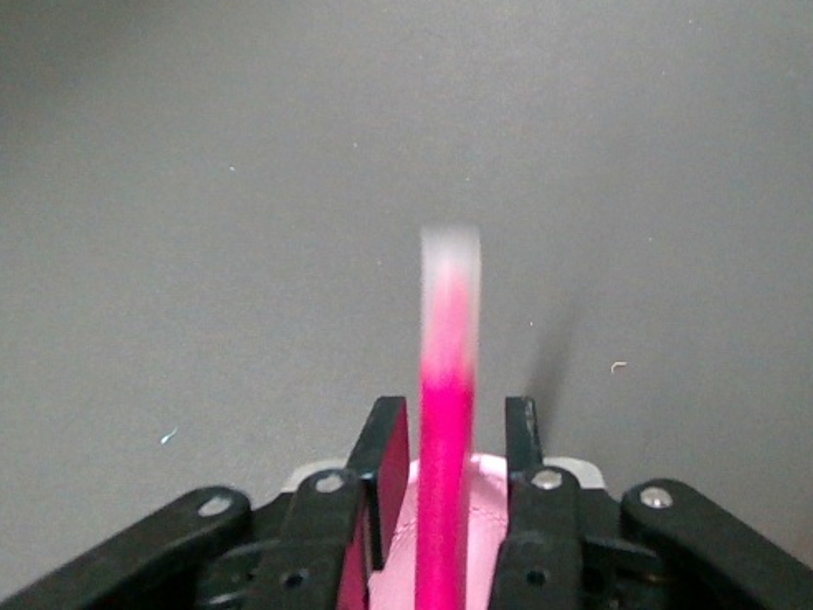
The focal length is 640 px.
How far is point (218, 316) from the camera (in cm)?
30.2
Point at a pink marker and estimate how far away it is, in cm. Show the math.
Pixel: (446, 443)
Edge pixels: (420, 417), (472, 418)
Apparent span = sqrt((472 - 420)**2 + (418 - 417)**2) = 52 px
Real span ~ 1.3 cm
Depth = focal length * real span / apparent span = 640 * 1.3 / 52 = 16.0 cm
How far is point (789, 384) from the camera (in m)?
0.305
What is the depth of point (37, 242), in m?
0.314
